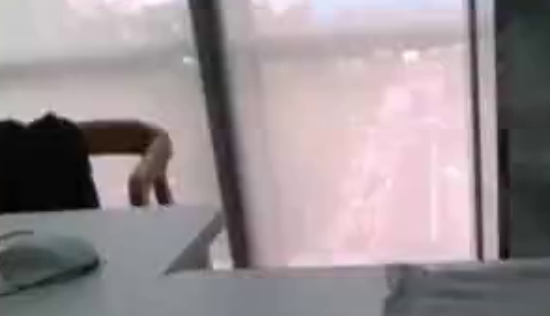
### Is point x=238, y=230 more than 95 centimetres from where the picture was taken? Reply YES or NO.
YES.

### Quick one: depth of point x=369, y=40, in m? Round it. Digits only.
1.59

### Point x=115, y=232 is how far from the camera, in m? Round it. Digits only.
0.72

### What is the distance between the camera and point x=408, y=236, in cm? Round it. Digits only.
168

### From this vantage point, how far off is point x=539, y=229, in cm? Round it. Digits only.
137

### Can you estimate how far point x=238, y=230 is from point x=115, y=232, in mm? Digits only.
1109

